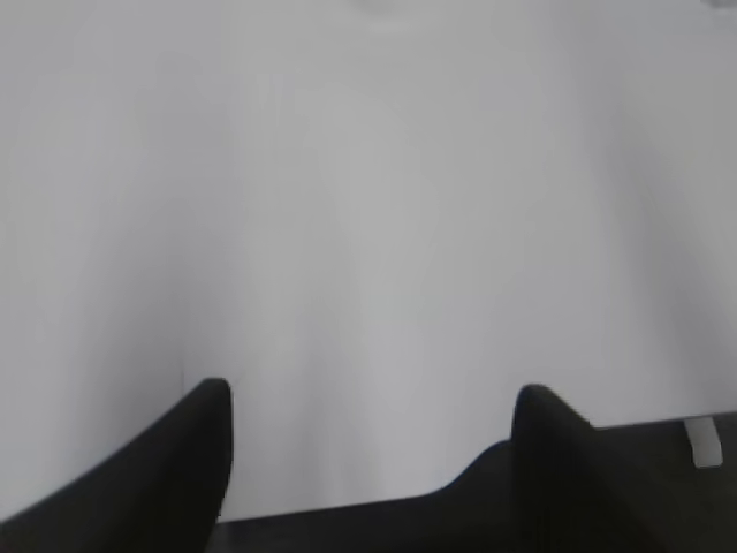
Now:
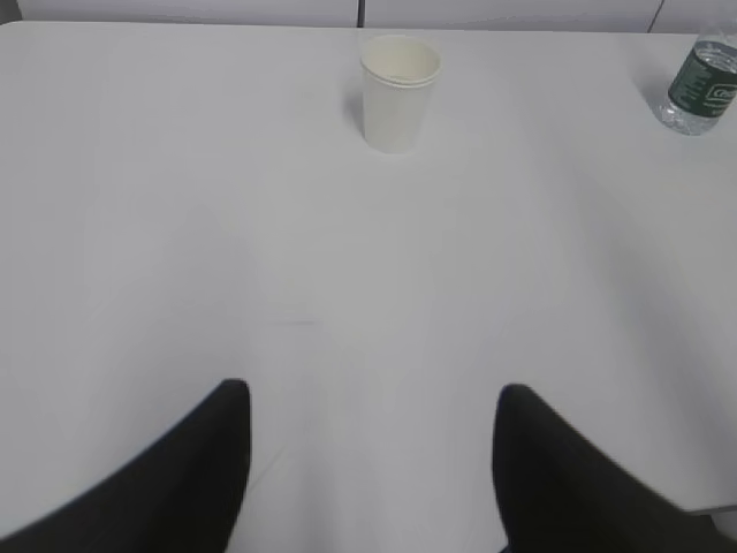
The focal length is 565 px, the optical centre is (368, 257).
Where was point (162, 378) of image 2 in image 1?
[136, 283]
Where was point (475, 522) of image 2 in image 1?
[453, 430]
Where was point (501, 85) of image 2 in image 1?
out of view
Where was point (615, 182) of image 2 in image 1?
[630, 69]
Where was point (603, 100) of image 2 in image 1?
out of view
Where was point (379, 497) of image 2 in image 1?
[360, 405]
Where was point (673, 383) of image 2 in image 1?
[663, 294]
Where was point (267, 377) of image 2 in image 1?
[247, 283]
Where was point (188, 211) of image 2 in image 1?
[154, 93]
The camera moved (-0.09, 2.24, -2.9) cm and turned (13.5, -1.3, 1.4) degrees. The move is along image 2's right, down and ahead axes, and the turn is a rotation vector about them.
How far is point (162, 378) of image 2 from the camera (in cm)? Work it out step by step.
In image 1: (136, 283)
Lens distortion: small
Without the rotation = (136, 283) rotated by (-13.5, 1.3, -1.4) degrees = (144, 425)
Shift in y = 425 - 378 = 47 px
Pixels from centre = 425 - 257 = 168 px
Depth = (focal length · move down - pixels from centre · move ahead) / shift = (565 · 2.24 - 168 · (-2.9)) / 47 = (1265.6 - (-487.2)) / 47 = 1752.8 / 47 = 37.3 cm
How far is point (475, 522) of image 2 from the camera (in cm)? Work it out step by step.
In image 1: (453, 430)
Lens distortion: small
Without the rotation = (453, 430) rotated by (-13.5, 1.3, -1.4) degrees = (483, 589)
Shift in y = 589 - 522 = 67 px
Pixels from centre = 589 - 257 = 332 px
Depth = (focal length · move down - pixels from centre · move ahead) / shift = (565 · 2.24 - 332 · (-2.9)) / 67 = (1265.6 - (-962.8)) / 67 = 2228.4 / 67 = 33.3 cm
